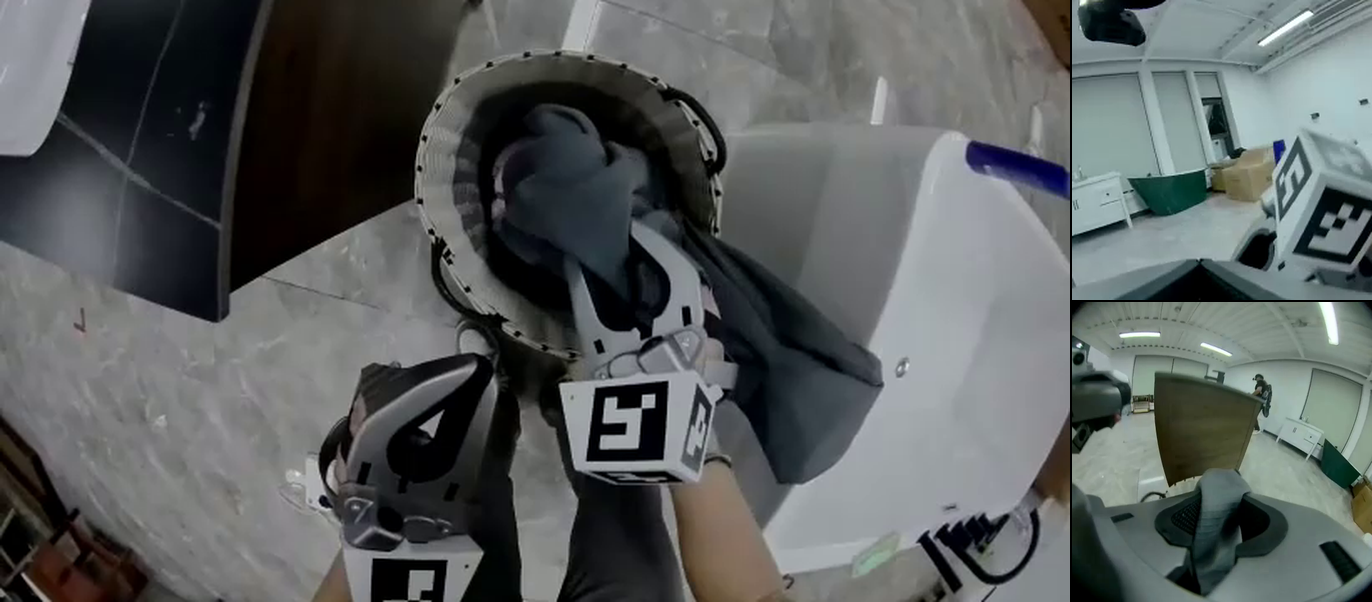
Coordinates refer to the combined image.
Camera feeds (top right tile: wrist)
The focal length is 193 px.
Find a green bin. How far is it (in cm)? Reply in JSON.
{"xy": [1169, 190], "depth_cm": 276.6}
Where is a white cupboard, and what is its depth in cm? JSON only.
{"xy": [1087, 205], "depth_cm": 237.2}
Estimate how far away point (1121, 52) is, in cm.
295.8
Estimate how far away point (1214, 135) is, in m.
4.275
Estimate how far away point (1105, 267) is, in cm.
155.6
